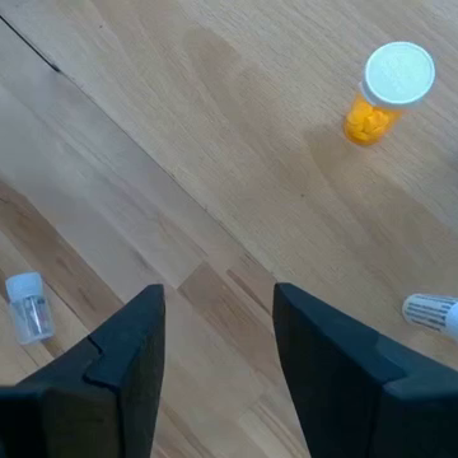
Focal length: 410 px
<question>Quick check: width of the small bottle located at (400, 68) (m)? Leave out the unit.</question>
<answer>0.023</answer>
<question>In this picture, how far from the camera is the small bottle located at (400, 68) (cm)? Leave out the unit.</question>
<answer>16.4</answer>
